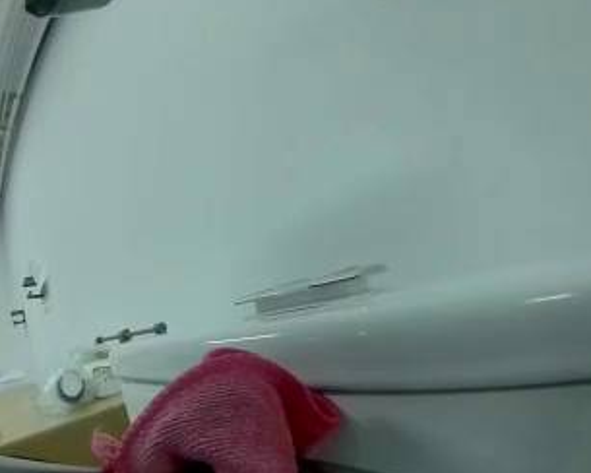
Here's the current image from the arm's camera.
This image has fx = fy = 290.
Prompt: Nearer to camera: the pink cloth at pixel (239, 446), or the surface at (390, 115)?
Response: Looks like the pink cloth at pixel (239, 446).

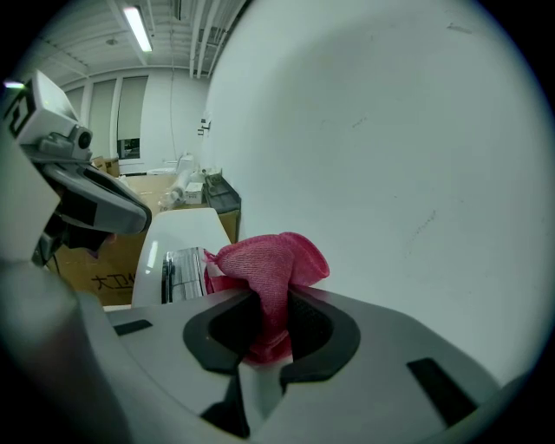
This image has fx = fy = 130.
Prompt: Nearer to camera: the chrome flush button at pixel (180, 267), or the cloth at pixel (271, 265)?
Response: Looks like the cloth.

